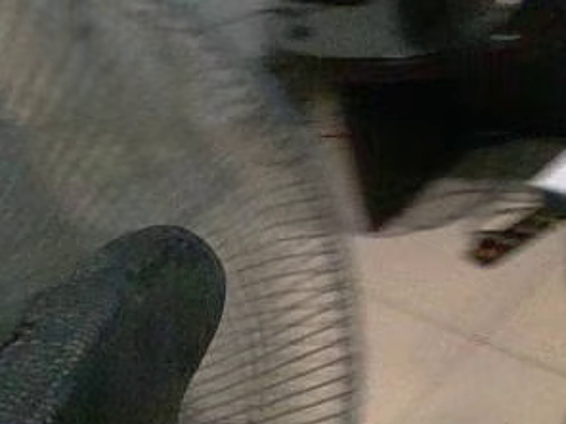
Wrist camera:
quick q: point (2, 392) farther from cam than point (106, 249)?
No.
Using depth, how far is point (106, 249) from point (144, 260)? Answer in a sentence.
The straight-line distance between point (106, 249) and point (144, 260) is 0.3 inches.
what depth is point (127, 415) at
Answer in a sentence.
The camera depth at point (127, 415) is 3.0 inches.
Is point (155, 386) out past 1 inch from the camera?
Yes.
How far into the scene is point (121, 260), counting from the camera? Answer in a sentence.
The range from the camera to point (121, 260) is 3.3 inches.
